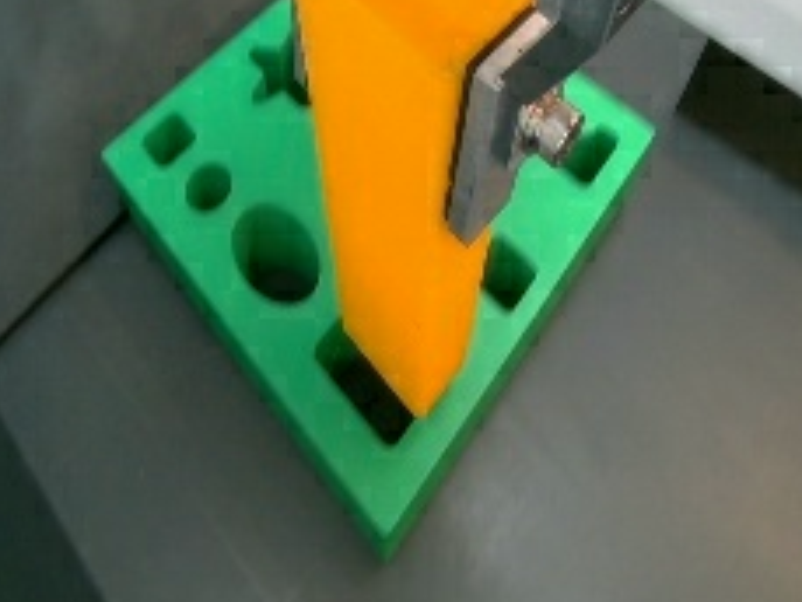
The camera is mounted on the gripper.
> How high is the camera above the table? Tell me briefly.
The camera is at 29.0 centimeters.
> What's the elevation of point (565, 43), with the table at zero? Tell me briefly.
It's 22.2 centimeters up.
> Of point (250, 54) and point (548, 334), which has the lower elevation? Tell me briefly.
It's point (548, 334).
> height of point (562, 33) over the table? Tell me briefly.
It's 22.2 centimeters up.
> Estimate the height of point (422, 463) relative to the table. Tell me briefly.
Its height is 4.9 centimeters.
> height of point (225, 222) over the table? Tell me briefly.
It's 5.0 centimeters up.
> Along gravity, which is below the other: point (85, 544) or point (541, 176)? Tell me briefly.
It's point (85, 544).
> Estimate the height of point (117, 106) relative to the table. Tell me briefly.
It's 3.7 centimeters up.
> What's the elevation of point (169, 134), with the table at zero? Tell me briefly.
Its height is 3.9 centimeters.
